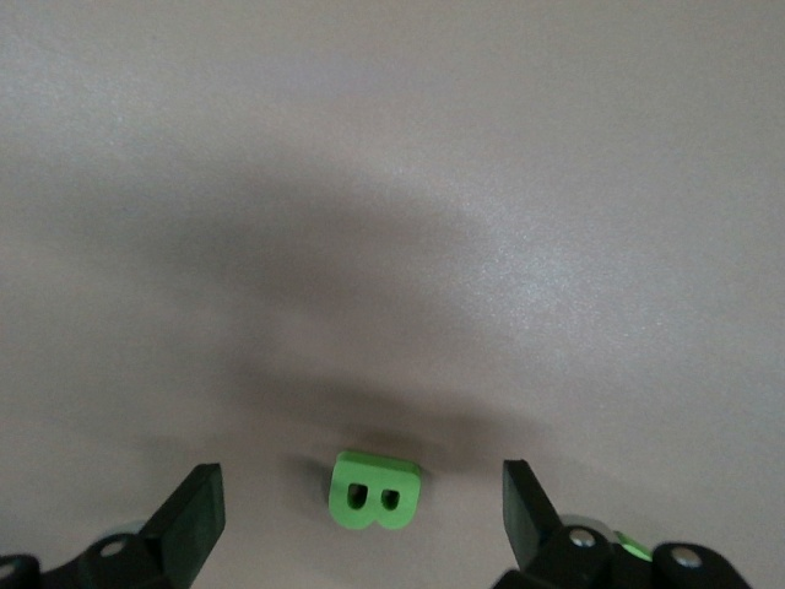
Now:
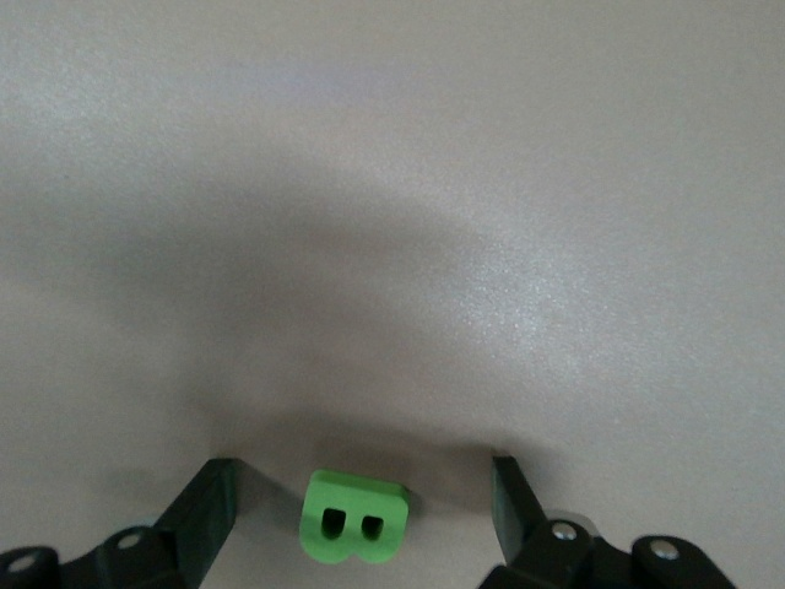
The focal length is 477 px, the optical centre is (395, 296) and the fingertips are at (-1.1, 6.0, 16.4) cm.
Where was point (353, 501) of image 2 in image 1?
[373, 478]
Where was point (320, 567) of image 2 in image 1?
[346, 532]
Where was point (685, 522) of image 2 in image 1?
[664, 492]
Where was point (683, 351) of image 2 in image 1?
[661, 344]
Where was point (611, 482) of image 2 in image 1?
[597, 459]
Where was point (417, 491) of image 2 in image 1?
[428, 467]
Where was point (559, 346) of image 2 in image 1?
[549, 342]
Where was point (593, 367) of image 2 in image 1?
[579, 359]
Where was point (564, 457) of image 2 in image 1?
[556, 437]
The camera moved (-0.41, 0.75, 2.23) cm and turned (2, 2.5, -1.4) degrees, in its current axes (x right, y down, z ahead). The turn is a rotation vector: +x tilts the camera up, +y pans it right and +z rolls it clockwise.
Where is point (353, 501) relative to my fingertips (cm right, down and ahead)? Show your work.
Same point in image 1: (373, 478)
Lens distortion: small
Without the rotation = (373, 478) rotated by (-2, -2.5, 1.4) degrees = (347, 497)
Shift in x = 347 - 353 = -6 px, too small to triangulate
Depth by eye ≈ 14.0 cm
Right of the camera = (x - centre x) * depth / focal length = (353 - 395) * 14.0 / 477 = -1.2 cm
Down from the camera = (y - centre y) * depth / focal length = (501 - 296) * 14.0 / 477 = 6.0 cm
From the fingertips = (right, down, depth) - fingertips = (-1.2, 6.0, 14.0) - (-1.1, 6.0, 16.4) = (-0.1, 0.0, -2.4) cm
Would the fingertips close on that exact spot? yes
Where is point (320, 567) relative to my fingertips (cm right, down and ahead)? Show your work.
Same point in image 1: (346, 532)
Lens distortion: small
Without the rotation = (346, 532) rotated by (-2, -2.5, 1.4) degrees = (318, 553)
Shift in y = 553 - 567 = -14 px
Pixels from centre = 553 - 296 = 257 px
Depth = (focal length * move down - pixels from centre * move ahead) / shift = (477 * 0.75 - 257 * 2.23) / (-14) = (357.75 - 573.11) / (-14) = -215.36 / (-14) = 15.4 cm
Right of the camera ≈ -2.4 cm
Down from the camera ≈ 8.9 cm
From the fingertips = (right, down, depth) - fingertips = (-2.4, 8.9, 15.4) - (-1.1, 6.0, 16.4) = (-1.3, 2.9, -1.0) cm
Would the fingertips close on that exact spot? no
